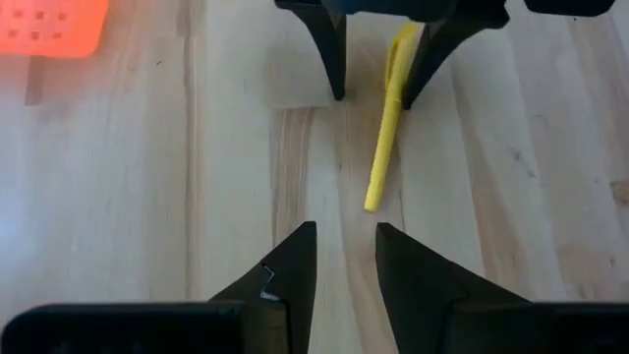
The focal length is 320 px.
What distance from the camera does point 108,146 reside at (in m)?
0.23

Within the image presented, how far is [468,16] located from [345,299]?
0.591ft

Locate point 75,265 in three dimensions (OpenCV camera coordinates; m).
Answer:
(-0.164, 0.058, 0.213)

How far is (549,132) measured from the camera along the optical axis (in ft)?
0.78

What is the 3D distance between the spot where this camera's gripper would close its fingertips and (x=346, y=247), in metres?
0.11

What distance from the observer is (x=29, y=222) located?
8.65 inches

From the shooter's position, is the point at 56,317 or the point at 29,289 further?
the point at 29,289

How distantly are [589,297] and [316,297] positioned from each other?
18.0 cm

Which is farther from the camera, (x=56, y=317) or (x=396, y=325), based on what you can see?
(x=396, y=325)

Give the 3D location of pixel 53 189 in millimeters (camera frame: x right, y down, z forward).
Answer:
(-188, 7, 225)

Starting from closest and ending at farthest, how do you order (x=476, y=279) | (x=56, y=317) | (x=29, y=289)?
(x=56, y=317) < (x=476, y=279) < (x=29, y=289)

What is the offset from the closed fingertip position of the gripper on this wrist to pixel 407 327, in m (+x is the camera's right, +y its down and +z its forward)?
(0.012, 0.017, -0.032)

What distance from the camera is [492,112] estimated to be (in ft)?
0.79

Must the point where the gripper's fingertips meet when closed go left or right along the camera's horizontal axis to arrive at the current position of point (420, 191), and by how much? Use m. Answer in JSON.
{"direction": "right", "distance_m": 0.063}

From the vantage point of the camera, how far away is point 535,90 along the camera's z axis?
24.5 cm

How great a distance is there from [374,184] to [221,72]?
145mm

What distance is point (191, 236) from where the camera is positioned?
0.22m

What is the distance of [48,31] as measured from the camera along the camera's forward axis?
251 mm

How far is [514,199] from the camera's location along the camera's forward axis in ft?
0.74

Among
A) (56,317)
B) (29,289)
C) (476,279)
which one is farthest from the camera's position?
(29,289)

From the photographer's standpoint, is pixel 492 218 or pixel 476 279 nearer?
pixel 476 279

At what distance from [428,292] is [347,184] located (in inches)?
6.37

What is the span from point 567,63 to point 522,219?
137 millimetres

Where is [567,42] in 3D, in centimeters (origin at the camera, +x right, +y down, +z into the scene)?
(20.4, -11.1, 25.6)

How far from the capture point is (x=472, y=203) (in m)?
0.22

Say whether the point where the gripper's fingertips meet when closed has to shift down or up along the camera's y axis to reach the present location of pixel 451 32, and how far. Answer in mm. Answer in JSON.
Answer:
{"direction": "up", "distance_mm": 100}

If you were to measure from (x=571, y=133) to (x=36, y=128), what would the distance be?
401 mm
